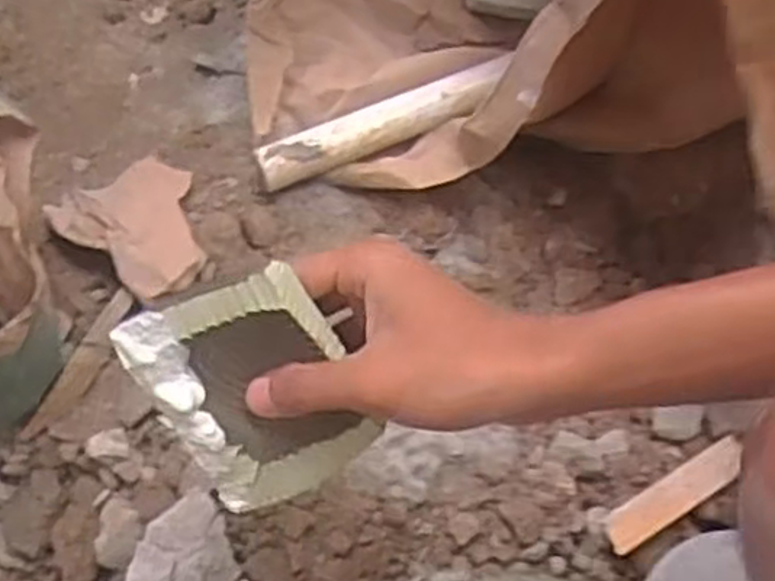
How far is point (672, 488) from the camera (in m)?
0.649
